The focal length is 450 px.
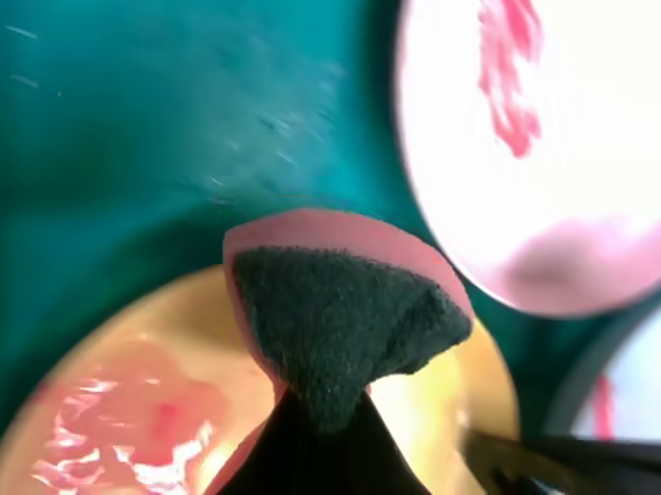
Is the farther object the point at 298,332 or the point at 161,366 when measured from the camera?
the point at 161,366

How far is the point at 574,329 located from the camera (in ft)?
0.712

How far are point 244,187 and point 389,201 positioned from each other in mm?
55

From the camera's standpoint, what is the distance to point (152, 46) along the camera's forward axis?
13.4 centimetres

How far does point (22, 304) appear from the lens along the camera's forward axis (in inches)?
5.25

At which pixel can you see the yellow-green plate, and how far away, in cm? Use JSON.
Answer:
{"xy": [143, 411], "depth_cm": 15.2}

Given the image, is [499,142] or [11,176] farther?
[499,142]

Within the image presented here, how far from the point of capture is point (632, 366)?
0.767 ft

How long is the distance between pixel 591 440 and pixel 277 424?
0.152 meters

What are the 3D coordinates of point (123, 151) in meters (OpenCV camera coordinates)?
(-0.064, -0.029, 0.136)

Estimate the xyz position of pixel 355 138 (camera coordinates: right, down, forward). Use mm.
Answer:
(9, -39, 161)

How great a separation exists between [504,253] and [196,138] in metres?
0.131

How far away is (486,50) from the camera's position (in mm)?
161

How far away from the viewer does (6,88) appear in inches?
4.82

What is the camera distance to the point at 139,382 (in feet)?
0.489

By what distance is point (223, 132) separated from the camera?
145mm

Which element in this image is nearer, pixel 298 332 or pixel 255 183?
pixel 298 332

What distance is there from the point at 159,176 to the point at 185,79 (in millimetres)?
32
